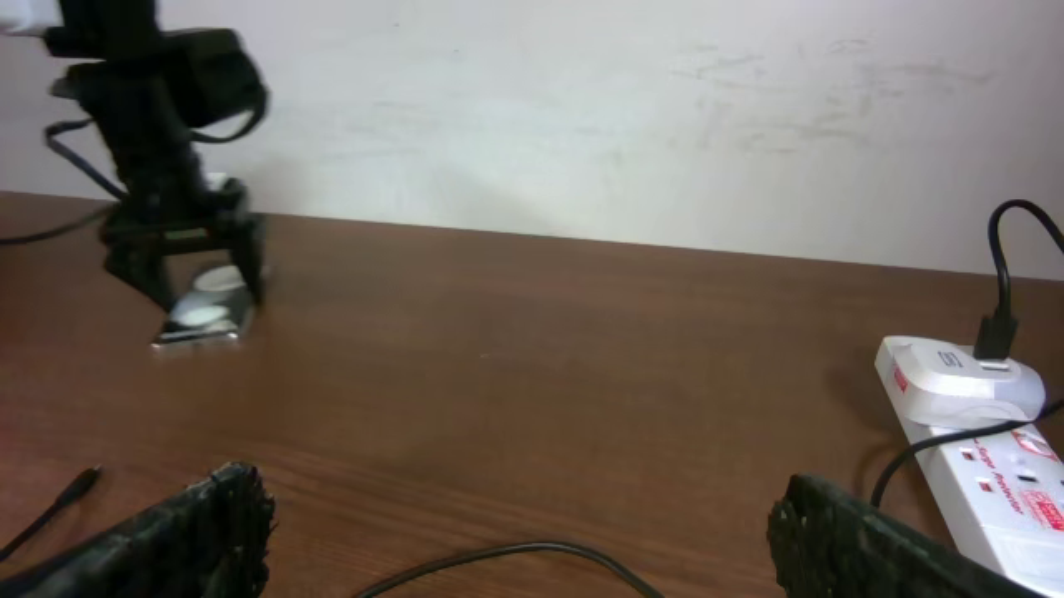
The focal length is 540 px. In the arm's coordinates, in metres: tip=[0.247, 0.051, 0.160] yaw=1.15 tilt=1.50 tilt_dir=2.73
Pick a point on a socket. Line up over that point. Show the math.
Socket: at (998, 474)
Spot straight below the gripper: below the image
Gap right in the image ≈ 0.243 m
Gap up in the image ≈ 0.140 m
Image right, in the arm's axes = (cos(yaw), sin(yaw)) = (cos(1.15), sin(1.15)) = (0.408, 0.913)
Image up, in the arm's axes = (-sin(yaw), cos(yaw)) = (-0.913, 0.408)
Move = gap right * image right + gap up * image up = 0.243 * (0.408, 0.913) + 0.140 * (-0.913, 0.408) = (-0.029, 0.279) m
New position = tip + move = (0.247, 0.051) + (-0.029, 0.279) = (0.218, 0.330) m
Length of the move = sqrt((-0.029)^2 + 0.279^2) = 0.281 m
Lined up before moving (within 0.02 m)? 0.281 >= 0.02, so no
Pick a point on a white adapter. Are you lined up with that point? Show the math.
White adapter: at (961, 374)
Spot straight below the gripper: below the image
Gap right in the image ≈ 0.243 m
Gap up in the image ≈ 0.182 m
Image right, in the arm's axes = (cos(yaw), sin(yaw)) = (cos(1.15), sin(1.15)) = (0.408, 0.913)
Image up, in the arm's axes = (-sin(yaw), cos(yaw)) = (-0.913, 0.408)
Move = gap right * image right + gap up * image up = 0.243 * (0.408, 0.913) + 0.182 * (-0.913, 0.408) = (-0.067, 0.296) m
New position = tip + move = (0.247, 0.051) + (-0.067, 0.296) = (0.180, 0.347) m
Length of the move = sqrt((-0.067)^2 + 0.296^2) = 0.303 m
Lined up (within 0.02 m)? 0.303 >= 0.02, so no
